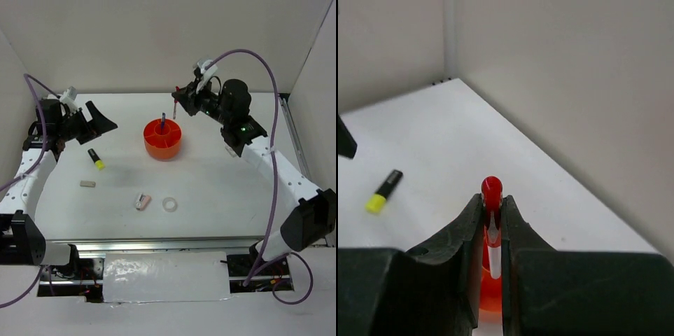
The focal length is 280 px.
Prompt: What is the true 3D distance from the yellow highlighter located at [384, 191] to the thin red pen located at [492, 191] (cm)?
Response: about 48.8 cm

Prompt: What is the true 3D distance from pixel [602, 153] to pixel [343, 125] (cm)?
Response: about 48.9 cm

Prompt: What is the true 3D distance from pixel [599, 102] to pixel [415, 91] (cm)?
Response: about 51.9 cm

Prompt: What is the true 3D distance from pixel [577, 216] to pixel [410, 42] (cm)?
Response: about 62.4 cm

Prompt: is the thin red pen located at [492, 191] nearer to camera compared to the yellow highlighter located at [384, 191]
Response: yep

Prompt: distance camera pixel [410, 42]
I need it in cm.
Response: about 73.6 cm

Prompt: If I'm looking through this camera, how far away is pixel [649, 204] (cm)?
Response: about 56.0 cm

